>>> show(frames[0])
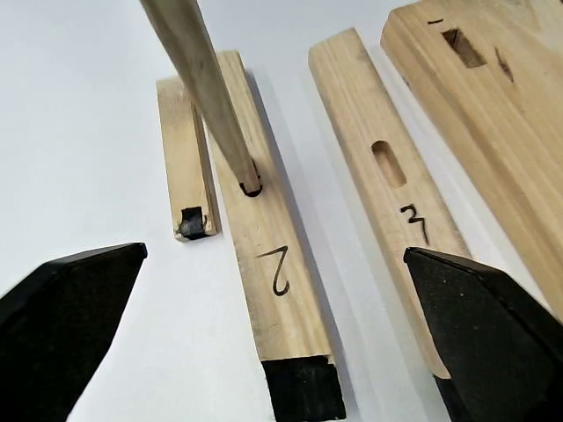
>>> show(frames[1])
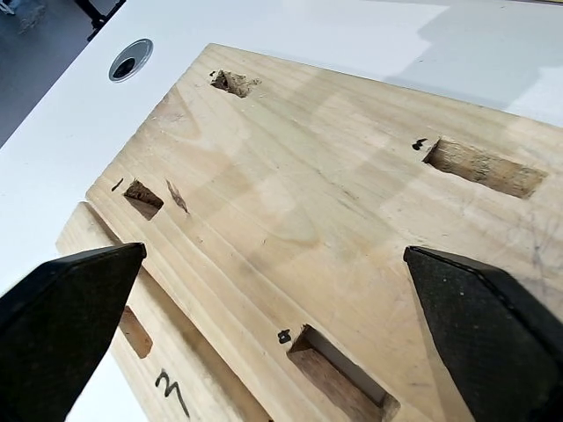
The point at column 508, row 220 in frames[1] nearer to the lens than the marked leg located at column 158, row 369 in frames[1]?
Yes
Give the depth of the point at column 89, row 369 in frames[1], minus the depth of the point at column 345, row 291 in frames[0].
-87 mm
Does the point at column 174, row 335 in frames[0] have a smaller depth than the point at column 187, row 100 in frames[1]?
Yes
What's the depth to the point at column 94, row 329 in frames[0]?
Approx. 71 mm
